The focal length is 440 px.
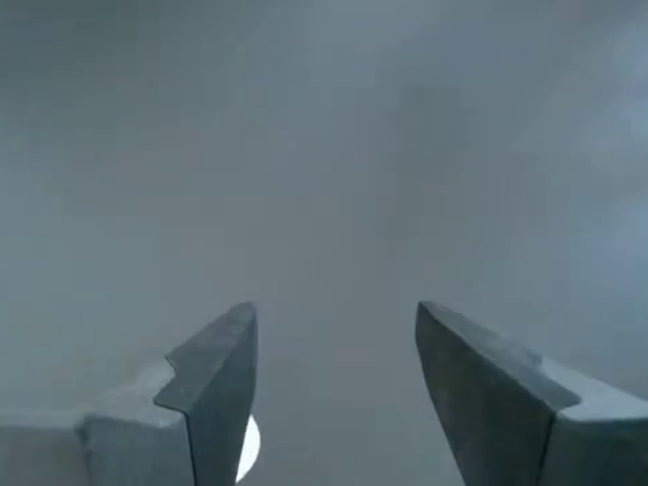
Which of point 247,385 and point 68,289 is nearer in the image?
point 247,385

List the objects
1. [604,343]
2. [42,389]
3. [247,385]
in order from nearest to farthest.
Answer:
[247,385]
[42,389]
[604,343]

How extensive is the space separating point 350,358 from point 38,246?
0.578ft

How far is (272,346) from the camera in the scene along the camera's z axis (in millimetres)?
237

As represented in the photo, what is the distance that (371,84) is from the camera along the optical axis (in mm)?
317

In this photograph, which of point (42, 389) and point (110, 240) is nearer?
point (42, 389)

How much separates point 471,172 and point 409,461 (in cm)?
20.0

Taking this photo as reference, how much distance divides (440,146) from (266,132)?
0.13 meters

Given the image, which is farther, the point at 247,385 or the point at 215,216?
the point at 215,216

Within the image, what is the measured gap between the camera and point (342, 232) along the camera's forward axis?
0.27 metres

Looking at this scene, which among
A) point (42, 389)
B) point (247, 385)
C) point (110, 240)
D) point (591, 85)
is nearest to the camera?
point (247, 385)

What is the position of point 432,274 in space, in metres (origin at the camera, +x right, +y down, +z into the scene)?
(0.070, 0.021, 0.289)

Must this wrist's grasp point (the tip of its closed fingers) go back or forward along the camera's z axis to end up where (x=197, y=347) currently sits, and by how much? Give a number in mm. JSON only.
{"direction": "back", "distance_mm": 34}

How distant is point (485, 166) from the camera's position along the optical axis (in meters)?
0.33

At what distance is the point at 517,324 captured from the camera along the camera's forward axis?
302 millimetres

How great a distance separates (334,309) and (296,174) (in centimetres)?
8.7

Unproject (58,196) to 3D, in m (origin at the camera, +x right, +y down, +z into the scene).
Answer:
(-0.139, -0.025, 0.219)

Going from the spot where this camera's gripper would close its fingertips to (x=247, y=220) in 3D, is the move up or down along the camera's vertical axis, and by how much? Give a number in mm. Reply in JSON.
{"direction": "up", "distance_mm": 33}

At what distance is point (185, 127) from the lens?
256 mm

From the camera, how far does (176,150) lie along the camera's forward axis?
249 mm

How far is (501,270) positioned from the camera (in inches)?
12.20

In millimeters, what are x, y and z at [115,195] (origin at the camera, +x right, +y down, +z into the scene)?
(-114, -26, 230)

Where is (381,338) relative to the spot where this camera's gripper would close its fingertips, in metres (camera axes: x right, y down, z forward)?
(0.031, 0.036, 0.152)

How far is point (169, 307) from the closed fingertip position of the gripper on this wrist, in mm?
141

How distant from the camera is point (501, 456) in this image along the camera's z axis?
2.74 inches

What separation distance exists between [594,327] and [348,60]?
10.27 inches

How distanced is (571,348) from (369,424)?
0.535 feet
